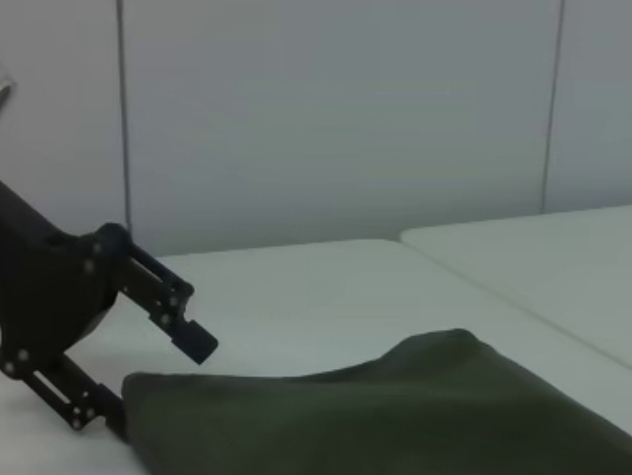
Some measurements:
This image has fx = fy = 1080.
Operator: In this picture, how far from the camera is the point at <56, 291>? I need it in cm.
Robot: 52.4 cm, roughly.
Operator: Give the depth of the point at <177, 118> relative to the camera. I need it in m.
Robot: 0.885 m or so.
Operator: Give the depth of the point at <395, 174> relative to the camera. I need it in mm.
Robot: Around 975 mm.
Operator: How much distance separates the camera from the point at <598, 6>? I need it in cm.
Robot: Maybe 99.8 cm.
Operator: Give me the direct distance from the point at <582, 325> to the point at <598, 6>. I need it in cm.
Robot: Best guess: 39.7 cm.
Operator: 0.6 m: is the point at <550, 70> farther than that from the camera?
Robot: Yes
